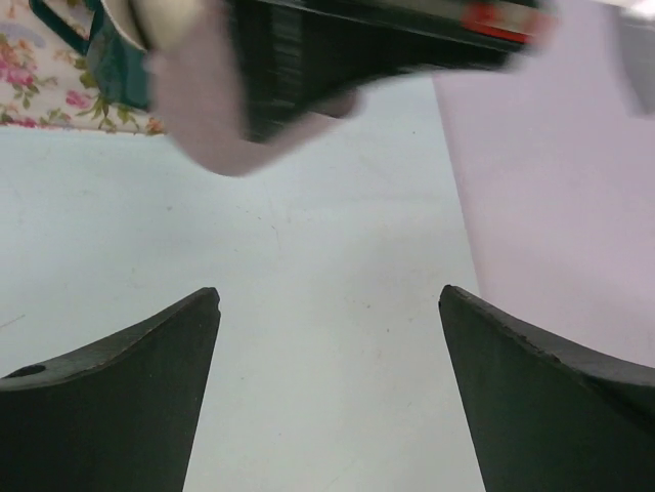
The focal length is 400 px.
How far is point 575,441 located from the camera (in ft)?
0.22

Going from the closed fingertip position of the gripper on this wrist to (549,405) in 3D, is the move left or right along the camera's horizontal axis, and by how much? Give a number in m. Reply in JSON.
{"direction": "right", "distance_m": 0.042}

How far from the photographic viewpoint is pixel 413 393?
0.55 m

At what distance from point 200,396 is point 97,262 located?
10.21 inches

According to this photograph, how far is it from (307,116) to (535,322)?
602 millimetres

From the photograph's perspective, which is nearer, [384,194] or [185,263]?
[185,263]

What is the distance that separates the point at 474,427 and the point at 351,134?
0.49 metres

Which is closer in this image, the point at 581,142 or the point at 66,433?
the point at 66,433

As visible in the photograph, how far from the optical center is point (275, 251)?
447 mm

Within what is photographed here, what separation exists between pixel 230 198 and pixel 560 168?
47.8 centimetres

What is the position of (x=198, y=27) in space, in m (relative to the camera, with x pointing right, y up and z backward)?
(-0.058, 0.096, -0.173)

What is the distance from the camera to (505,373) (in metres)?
0.09

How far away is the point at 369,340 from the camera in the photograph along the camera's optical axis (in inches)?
20.26

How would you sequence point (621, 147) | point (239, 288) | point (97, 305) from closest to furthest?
point (97, 305) < point (239, 288) < point (621, 147)

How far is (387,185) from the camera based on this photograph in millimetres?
587

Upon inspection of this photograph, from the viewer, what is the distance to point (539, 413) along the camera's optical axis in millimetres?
78

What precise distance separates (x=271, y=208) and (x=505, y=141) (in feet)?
1.36

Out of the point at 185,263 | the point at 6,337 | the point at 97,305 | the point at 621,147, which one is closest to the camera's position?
the point at 6,337

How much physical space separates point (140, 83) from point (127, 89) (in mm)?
19

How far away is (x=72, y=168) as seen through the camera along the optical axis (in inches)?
13.09

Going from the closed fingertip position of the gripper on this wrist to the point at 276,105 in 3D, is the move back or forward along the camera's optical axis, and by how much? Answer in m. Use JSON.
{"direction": "forward", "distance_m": 0.023}

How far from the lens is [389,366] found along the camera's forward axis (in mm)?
528

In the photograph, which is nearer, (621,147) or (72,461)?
(72,461)

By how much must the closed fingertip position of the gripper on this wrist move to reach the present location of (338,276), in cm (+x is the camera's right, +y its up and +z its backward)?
(0.9, -1.8, -35.0)

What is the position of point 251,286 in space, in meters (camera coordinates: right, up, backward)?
(-0.085, -0.040, -0.420)

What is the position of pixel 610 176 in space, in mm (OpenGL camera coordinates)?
(382, 98, -542)

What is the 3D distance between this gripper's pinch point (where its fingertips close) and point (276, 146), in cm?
9.8
